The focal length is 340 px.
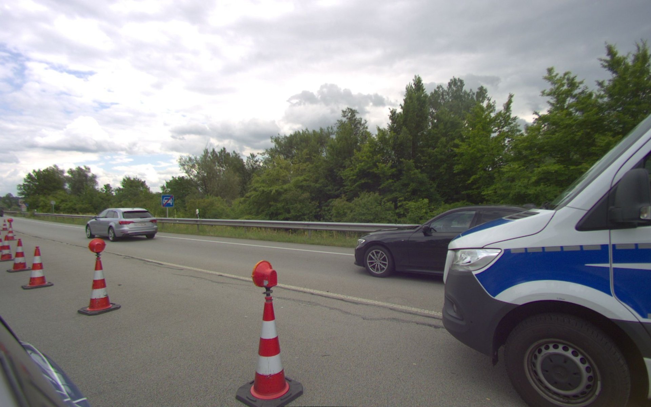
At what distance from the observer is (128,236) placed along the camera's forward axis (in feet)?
45.5

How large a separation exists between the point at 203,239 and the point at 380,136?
33.6ft

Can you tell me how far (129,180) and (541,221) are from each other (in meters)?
70.7

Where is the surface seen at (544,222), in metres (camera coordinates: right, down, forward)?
(1.56, 0.14, 2.35)

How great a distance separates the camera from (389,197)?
1759cm

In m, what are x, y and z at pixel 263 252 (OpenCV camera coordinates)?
(-1.81, 1.55, 10.70)

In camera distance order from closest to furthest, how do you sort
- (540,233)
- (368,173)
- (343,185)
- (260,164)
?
(540,233), (368,173), (343,185), (260,164)

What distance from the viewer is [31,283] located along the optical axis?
634 cm

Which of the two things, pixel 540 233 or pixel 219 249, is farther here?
pixel 219 249

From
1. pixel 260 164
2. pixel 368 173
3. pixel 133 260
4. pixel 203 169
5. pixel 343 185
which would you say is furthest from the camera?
pixel 260 164

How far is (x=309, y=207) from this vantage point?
19.3 metres

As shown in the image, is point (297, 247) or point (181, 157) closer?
point (297, 247)

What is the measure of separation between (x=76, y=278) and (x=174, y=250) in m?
4.62

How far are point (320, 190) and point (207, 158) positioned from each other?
118ft

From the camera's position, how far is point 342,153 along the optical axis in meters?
21.4

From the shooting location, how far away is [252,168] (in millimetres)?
78551

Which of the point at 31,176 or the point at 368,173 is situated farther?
the point at 31,176

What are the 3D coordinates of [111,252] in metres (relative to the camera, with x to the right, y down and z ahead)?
(-7.04, 1.66, 11.38)

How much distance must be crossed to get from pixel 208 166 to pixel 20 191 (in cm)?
4902

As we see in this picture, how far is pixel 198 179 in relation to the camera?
163 feet

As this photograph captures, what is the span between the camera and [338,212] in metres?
16.9

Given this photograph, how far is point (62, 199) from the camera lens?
206ft

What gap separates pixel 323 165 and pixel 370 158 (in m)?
5.88
